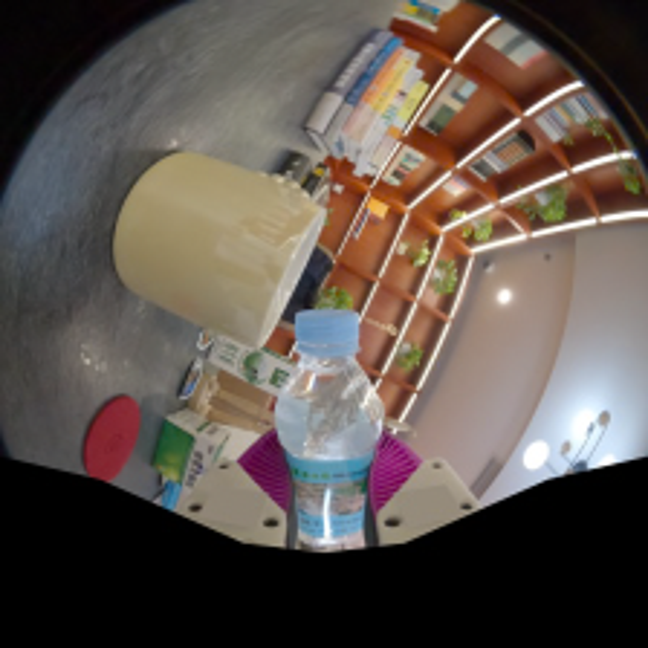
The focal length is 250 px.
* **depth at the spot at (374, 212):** 227.9 cm.
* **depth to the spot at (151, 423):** 20.3 cm.
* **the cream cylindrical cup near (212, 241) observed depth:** 8.3 cm.
